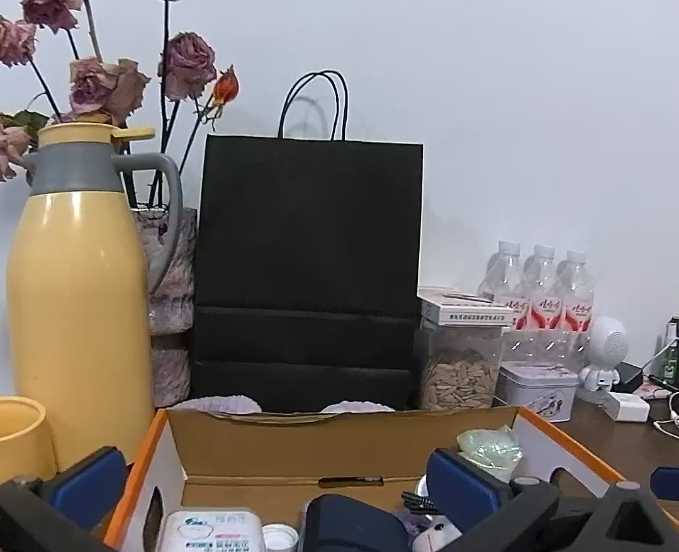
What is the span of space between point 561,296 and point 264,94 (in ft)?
1.68

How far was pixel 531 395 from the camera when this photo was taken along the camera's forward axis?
546 millimetres

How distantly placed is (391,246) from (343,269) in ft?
0.20

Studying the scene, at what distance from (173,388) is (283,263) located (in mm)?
200

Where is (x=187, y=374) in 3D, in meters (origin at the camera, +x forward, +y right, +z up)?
(0.539, -0.184, -0.118)

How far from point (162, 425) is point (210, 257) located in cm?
23.5

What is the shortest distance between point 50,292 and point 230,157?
260 millimetres

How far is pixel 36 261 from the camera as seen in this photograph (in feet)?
1.07

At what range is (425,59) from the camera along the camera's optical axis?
62.9 cm

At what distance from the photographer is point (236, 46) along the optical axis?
23.38 inches

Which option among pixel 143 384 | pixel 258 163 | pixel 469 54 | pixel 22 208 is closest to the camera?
pixel 143 384

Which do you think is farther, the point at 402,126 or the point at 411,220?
the point at 402,126

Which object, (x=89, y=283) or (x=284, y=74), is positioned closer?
(x=89, y=283)

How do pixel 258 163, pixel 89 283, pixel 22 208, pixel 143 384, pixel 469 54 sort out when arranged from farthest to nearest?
pixel 469 54
pixel 22 208
pixel 258 163
pixel 143 384
pixel 89 283

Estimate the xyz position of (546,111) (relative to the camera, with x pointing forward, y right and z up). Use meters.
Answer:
(0.661, 0.332, 0.268)

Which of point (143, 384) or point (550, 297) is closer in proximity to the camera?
point (143, 384)

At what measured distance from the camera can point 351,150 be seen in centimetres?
52.4

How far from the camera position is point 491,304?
521 millimetres

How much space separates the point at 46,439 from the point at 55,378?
0.188 feet

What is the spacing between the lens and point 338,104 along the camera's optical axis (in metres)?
0.62

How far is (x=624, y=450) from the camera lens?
468 mm

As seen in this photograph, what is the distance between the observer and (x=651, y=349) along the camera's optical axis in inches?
28.77

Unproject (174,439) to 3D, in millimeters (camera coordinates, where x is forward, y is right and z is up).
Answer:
(350, -134, -133)
